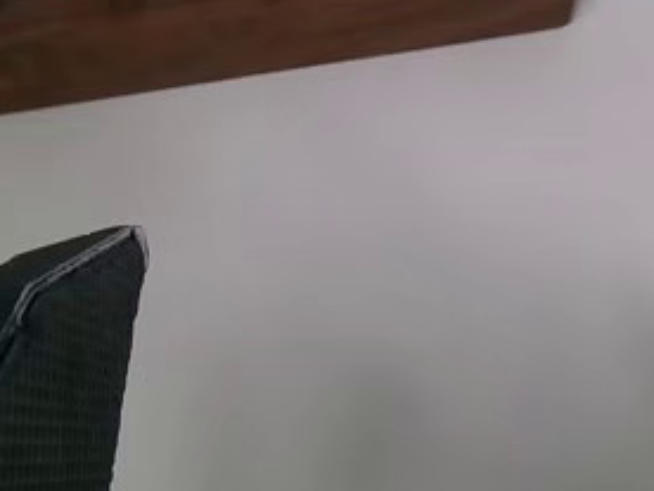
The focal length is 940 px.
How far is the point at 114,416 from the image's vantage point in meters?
0.096

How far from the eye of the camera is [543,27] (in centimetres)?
25.2

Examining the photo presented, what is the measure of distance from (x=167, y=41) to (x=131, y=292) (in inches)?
5.34

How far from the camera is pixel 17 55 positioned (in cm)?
21.6

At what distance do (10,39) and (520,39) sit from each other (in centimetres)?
13.0

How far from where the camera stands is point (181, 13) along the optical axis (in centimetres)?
22.1

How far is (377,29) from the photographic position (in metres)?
0.239

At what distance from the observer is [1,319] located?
0.243ft

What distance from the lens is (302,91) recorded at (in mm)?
234

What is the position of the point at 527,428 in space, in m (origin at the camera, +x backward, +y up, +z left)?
(-0.156, -0.030, -0.033)

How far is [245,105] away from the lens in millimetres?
230

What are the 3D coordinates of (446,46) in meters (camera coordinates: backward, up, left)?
(-0.248, 0.054, -0.032)

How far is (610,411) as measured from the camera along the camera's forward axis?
0.154 m

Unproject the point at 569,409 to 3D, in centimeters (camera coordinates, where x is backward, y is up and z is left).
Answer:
(-15.7, -2.7, -4.1)
